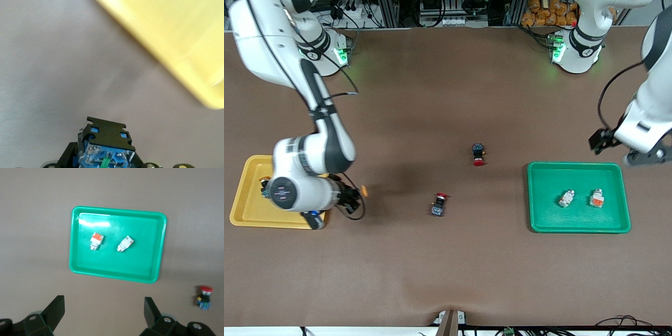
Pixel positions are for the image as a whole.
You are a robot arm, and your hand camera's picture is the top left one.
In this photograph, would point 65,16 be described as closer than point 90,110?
Yes

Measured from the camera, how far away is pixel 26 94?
22.7cm

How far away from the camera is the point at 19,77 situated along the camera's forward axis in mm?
218

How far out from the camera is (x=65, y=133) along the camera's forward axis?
0.837ft

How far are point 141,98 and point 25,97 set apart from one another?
15.5cm

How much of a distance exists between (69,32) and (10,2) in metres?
0.068

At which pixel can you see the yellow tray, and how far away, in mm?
(185, 34), 231 mm

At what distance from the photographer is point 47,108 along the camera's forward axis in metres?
0.238

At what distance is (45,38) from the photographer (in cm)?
20.7

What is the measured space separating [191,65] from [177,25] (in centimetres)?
6.1

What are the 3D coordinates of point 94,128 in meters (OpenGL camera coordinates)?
(-0.012, -0.030, -0.119)

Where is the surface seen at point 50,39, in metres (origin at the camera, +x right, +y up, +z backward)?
(-0.072, 0.052, -0.209)

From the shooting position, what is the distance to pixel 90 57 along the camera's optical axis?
0.732 ft

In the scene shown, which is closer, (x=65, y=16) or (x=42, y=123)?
(x=65, y=16)

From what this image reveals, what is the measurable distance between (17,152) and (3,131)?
0.039 metres

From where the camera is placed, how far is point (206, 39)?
9.38 inches

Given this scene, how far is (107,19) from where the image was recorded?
8.29 inches

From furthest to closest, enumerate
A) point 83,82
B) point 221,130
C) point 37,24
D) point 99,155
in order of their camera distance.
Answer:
point 221,130
point 83,82
point 37,24
point 99,155
